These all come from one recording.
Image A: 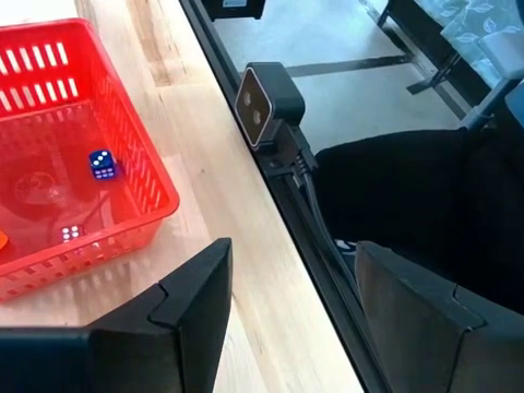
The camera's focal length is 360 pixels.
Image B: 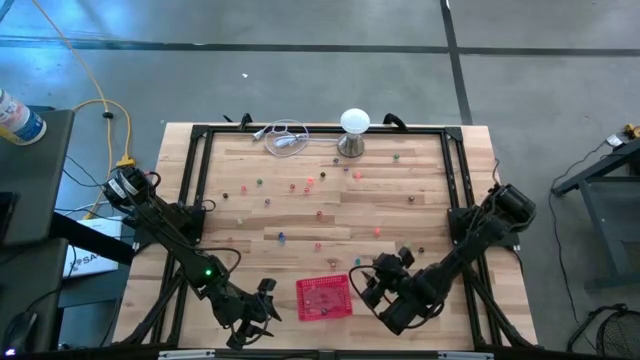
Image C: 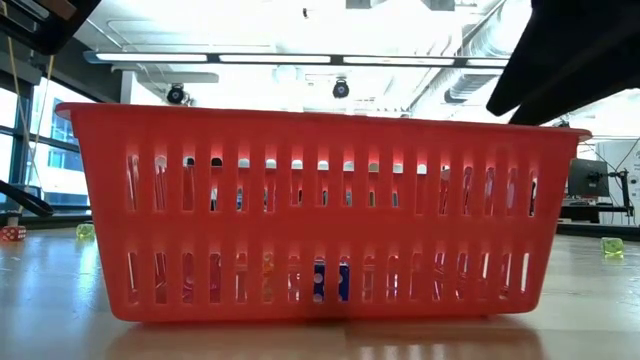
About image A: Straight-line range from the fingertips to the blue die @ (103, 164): 162 millimeters.
